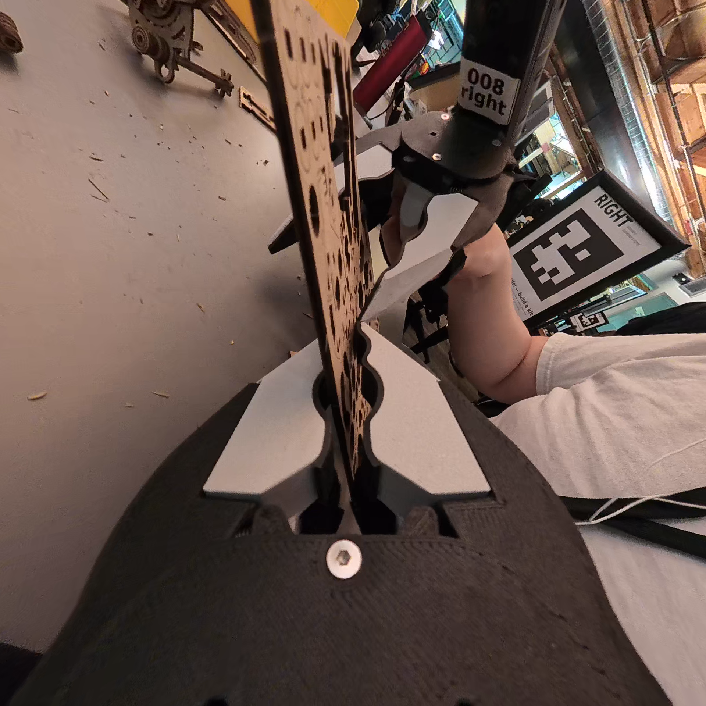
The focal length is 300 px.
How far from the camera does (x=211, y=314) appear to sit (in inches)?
5.96

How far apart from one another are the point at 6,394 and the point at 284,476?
0.092 meters

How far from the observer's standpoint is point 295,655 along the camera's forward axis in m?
0.041

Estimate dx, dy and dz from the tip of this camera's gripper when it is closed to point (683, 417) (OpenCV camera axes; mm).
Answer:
(274, 68, 92)

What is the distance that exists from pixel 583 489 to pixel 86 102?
0.410m

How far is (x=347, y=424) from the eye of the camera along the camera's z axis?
0.112 m

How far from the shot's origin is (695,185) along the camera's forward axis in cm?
430.9

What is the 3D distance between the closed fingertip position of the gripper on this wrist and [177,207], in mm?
119

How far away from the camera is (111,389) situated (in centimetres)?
10.8

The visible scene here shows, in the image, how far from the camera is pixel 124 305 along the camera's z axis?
12.3 centimetres

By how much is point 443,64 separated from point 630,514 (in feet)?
4.246

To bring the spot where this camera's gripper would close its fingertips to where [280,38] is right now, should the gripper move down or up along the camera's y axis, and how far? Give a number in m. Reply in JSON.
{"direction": "up", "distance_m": 0.033}

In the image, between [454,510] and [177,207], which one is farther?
[177,207]

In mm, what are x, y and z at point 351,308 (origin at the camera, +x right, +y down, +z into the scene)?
(-1, -19, 125)

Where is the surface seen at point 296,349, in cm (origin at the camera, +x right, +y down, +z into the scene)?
(-3.6, -0.2, 18.5)

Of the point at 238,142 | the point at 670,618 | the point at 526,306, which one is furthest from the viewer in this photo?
the point at 526,306

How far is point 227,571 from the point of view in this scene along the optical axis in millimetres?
49

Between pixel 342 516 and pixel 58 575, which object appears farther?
pixel 342 516

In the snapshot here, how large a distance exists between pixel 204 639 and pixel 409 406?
63mm

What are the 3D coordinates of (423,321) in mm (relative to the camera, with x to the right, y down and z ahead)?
(487, -219, 2037)

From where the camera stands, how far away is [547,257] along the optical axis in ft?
2.155

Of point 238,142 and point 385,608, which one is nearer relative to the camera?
point 385,608

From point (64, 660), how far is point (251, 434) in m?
0.045

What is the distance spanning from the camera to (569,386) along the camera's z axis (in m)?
0.357

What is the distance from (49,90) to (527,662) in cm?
25.4

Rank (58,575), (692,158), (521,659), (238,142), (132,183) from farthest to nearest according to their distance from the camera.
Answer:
1. (692,158)
2. (238,142)
3. (132,183)
4. (58,575)
5. (521,659)

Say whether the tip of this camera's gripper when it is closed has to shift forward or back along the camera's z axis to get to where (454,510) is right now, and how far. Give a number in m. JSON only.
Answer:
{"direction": "back", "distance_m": 0.092}
